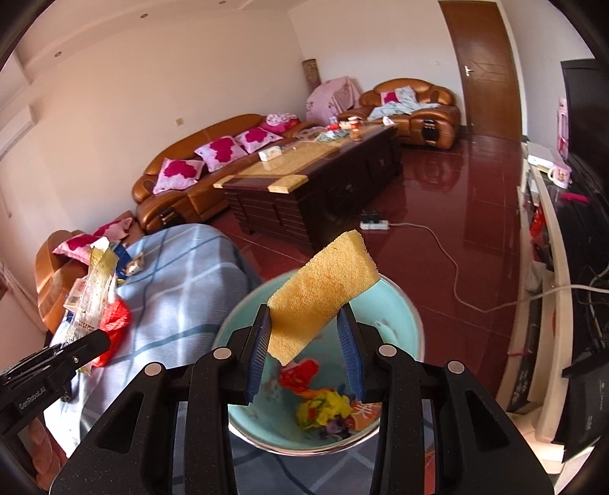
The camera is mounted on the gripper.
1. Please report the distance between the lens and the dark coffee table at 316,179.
3.7 feet.
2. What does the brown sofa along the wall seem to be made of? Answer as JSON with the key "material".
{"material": "leather"}
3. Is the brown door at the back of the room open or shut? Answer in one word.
Shut
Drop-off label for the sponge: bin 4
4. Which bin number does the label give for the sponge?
Bin 4
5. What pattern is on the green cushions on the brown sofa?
The cushions are pink and white, with a splotchy, flower-like pattern.
